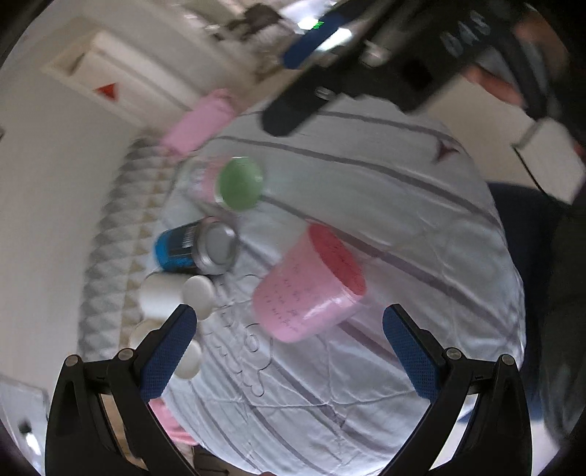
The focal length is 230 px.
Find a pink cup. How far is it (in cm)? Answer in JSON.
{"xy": [310, 289], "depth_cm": 12.5}
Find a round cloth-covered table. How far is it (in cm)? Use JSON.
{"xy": [366, 384], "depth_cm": 13.0}
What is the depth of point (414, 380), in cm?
6.8
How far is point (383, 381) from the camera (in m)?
0.124
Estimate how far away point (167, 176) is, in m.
1.318
